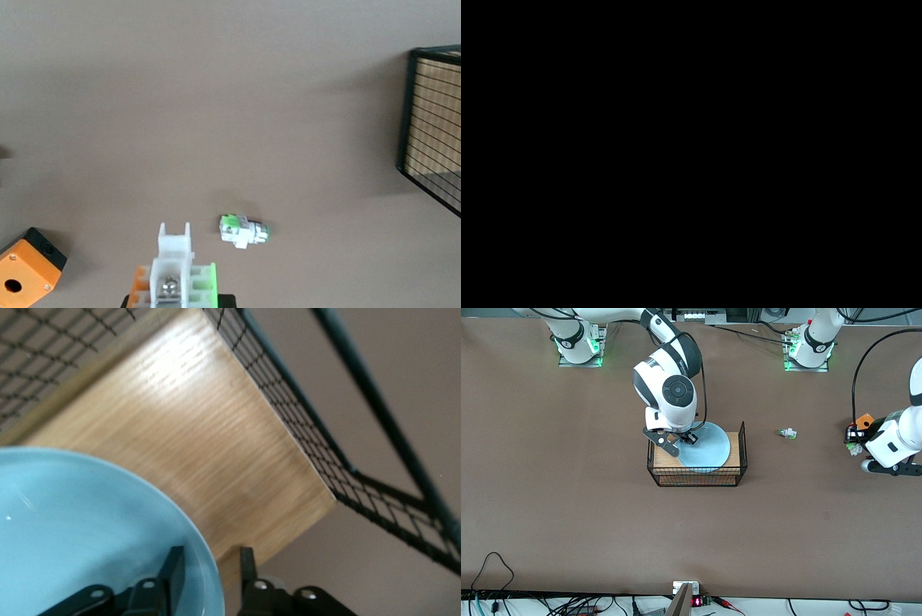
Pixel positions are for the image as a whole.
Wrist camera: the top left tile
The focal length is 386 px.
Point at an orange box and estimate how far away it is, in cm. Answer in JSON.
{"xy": [17, 272], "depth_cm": 47.9}
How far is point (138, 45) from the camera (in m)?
0.441
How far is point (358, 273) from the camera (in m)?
0.580
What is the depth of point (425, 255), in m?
0.571
